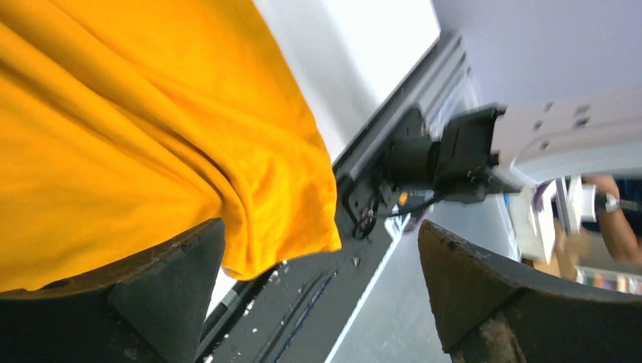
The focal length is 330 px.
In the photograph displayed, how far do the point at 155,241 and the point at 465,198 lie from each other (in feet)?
0.934

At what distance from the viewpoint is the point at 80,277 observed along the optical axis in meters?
0.083

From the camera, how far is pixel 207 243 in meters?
0.128

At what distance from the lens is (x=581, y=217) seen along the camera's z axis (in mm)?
1073

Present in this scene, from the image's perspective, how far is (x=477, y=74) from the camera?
23.75 inches

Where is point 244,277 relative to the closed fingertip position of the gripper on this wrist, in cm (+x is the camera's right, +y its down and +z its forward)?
(-6.4, 6.0, 12.4)

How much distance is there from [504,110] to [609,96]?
82 millimetres

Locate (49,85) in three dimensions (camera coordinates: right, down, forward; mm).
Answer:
(-160, -58, 189)

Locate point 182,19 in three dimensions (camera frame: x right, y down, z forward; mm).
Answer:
(-105, -123, 240)

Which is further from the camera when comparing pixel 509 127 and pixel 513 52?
pixel 513 52

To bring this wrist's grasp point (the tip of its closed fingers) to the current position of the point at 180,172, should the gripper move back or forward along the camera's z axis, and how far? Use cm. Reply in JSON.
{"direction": "forward", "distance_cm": 9.0}

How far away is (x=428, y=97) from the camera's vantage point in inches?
19.28

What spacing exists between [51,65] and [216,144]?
108 millimetres

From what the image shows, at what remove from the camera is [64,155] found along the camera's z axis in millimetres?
193

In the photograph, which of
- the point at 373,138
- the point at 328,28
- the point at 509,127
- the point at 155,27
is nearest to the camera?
the point at 155,27

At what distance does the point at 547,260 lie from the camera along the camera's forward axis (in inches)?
29.55

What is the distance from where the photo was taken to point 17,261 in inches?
7.05

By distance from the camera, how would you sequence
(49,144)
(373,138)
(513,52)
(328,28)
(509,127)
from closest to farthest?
1. (49,144)
2. (509,127)
3. (328,28)
4. (373,138)
5. (513,52)

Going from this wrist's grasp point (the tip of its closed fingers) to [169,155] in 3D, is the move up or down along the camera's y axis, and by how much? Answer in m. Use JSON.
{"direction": "up", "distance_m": 0.040}

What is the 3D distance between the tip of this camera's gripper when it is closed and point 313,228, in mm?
173

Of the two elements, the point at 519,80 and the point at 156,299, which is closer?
the point at 156,299

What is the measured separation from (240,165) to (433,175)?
0.673 ft

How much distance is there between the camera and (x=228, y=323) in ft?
0.883

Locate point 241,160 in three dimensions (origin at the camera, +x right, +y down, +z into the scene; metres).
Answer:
(-0.068, -0.021, 0.275)

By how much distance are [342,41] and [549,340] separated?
1.170 ft

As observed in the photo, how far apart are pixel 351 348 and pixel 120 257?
269mm

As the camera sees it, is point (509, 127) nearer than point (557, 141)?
No
